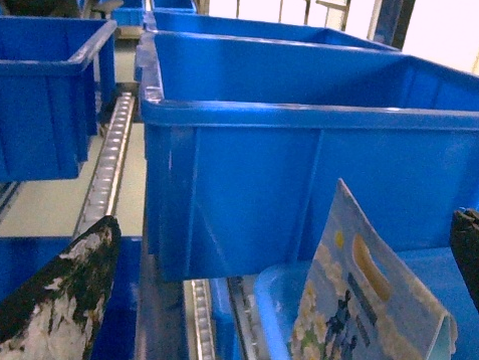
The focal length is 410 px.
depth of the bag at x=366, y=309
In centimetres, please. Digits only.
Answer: 23.7
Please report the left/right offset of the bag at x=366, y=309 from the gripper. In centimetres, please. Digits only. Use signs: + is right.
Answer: +5.6
